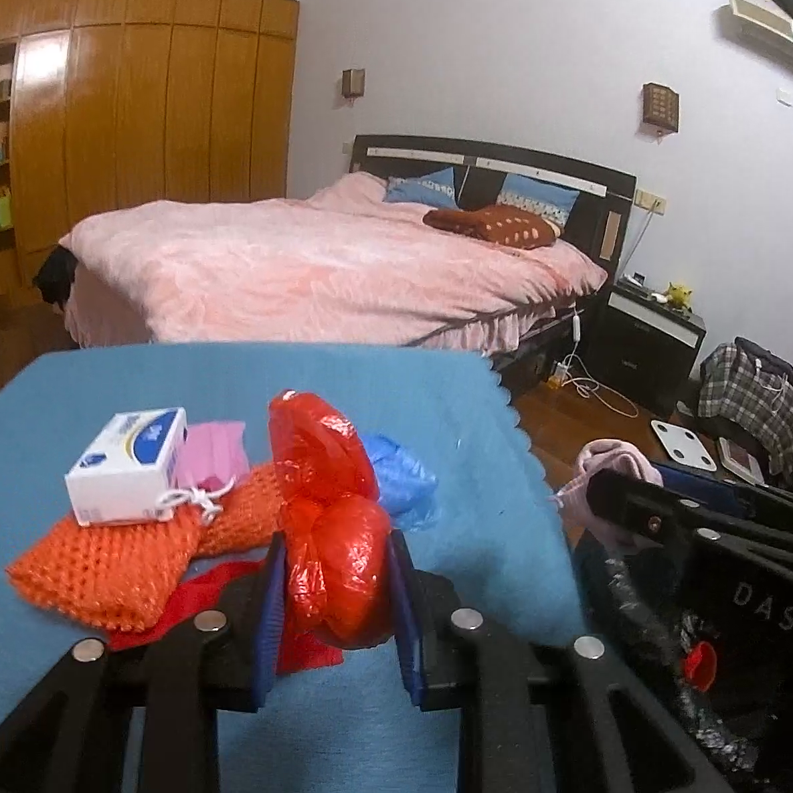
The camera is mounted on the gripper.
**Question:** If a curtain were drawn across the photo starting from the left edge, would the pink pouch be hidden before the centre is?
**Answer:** Yes

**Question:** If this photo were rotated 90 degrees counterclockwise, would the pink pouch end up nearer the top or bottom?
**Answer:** Bottom

